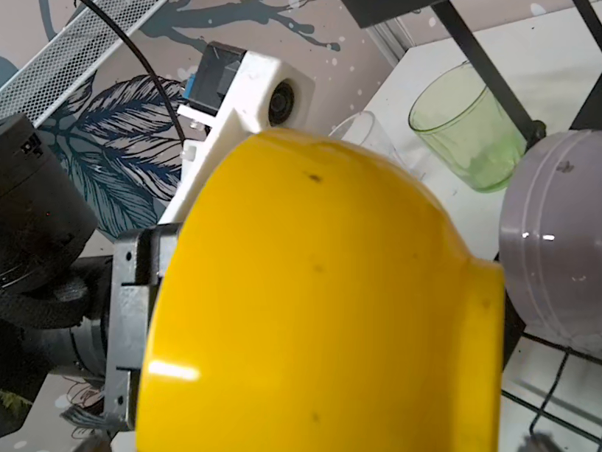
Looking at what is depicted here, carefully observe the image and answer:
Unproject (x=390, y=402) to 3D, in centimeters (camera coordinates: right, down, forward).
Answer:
(1.6, 2.8, 9.0)

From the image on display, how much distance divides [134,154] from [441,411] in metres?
0.680

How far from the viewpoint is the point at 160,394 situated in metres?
0.089

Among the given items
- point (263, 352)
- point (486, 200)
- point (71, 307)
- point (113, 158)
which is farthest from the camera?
point (113, 158)

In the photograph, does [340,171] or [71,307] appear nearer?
[340,171]

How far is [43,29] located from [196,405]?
683 millimetres

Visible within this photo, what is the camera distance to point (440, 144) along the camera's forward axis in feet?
1.388

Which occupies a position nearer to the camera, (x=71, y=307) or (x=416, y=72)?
(x=71, y=307)

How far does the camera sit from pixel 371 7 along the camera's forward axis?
0.676 feet

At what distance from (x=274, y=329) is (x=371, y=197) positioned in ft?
0.100

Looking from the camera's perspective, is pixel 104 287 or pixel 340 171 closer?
pixel 340 171

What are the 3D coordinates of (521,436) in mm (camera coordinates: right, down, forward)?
(132, 116, 306)

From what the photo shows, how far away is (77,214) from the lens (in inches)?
9.18

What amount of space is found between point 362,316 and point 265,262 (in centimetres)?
2.0

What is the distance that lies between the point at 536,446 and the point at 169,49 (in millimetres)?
715

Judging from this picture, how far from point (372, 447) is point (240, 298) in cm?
3.3

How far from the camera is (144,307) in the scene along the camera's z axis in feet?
0.594

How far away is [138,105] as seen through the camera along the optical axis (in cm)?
70.0

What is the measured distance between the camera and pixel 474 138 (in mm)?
410

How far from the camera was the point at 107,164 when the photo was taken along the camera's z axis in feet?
2.275

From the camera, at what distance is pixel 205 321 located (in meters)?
0.089

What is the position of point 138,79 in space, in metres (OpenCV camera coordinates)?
(-0.229, -0.196, 0.692)

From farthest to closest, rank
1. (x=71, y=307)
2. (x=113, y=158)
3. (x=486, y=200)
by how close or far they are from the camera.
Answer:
(x=113, y=158) → (x=486, y=200) → (x=71, y=307)
